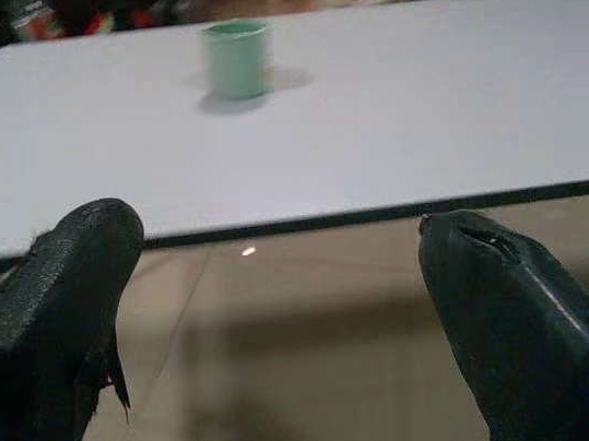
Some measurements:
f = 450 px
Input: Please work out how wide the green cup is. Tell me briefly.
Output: Side to side, the width of the green cup is about 6.7 centimeters.
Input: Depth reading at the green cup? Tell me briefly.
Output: Along the camera's viewing axis, the green cup is 46.0 centimeters out.
